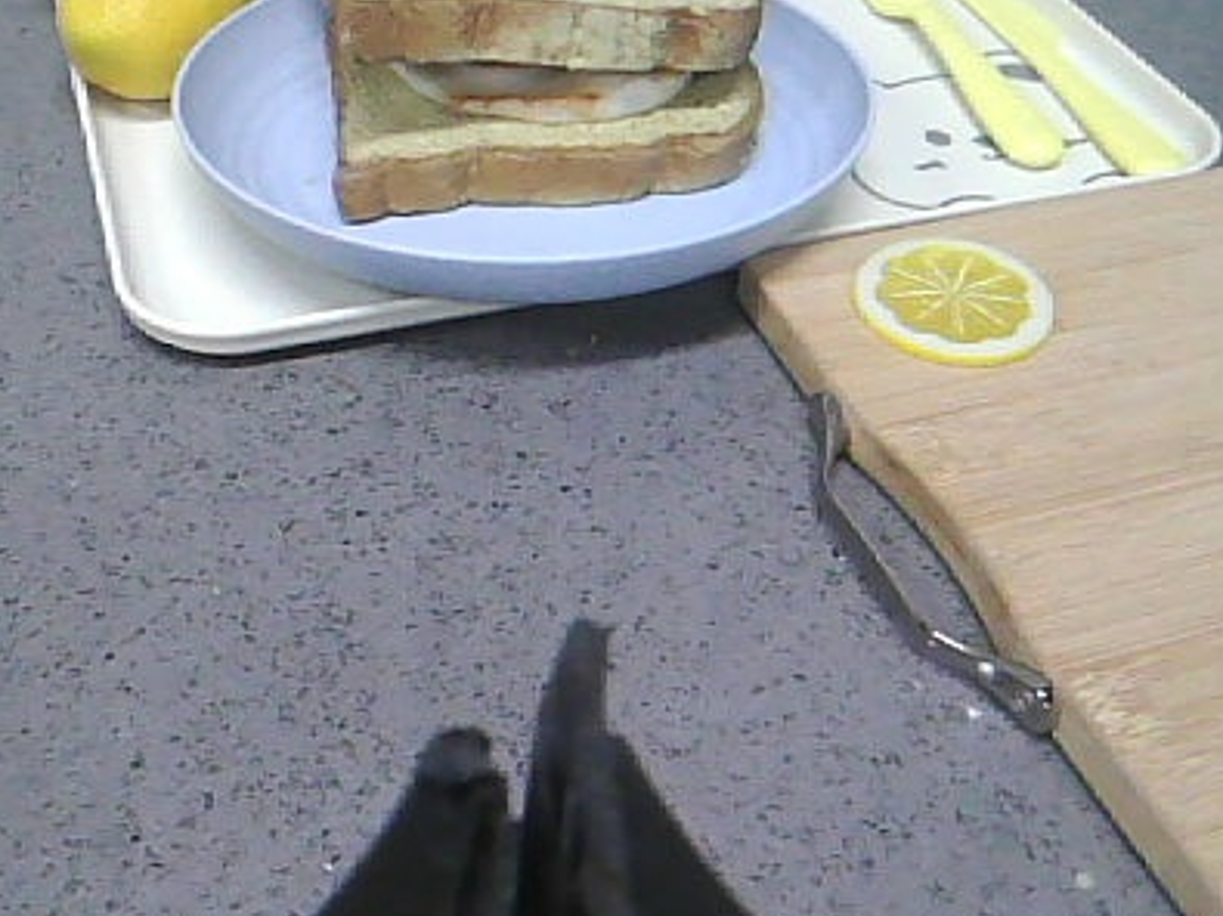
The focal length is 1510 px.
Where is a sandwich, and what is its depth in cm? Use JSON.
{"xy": [512, 63], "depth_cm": 47.3}
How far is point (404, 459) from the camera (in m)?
0.421
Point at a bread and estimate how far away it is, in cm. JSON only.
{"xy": [586, 1], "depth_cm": 45.3}
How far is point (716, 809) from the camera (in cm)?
34.3
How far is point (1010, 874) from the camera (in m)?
0.334
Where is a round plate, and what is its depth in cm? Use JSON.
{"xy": [255, 103], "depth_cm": 52.0}
